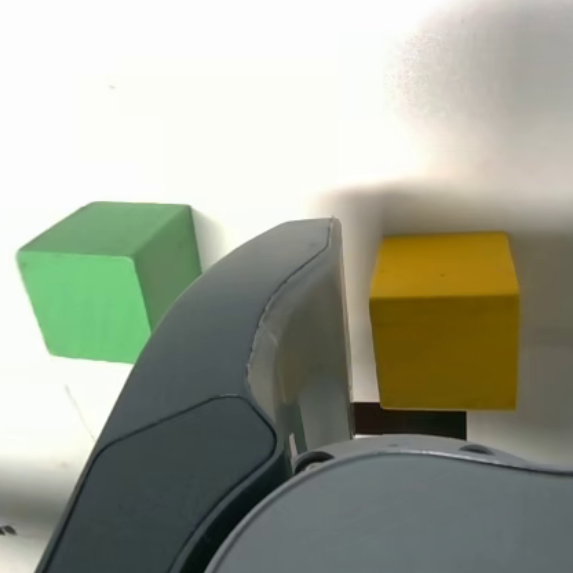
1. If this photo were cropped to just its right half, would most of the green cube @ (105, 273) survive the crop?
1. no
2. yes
1
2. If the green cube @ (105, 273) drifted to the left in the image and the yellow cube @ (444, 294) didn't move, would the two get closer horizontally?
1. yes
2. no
2
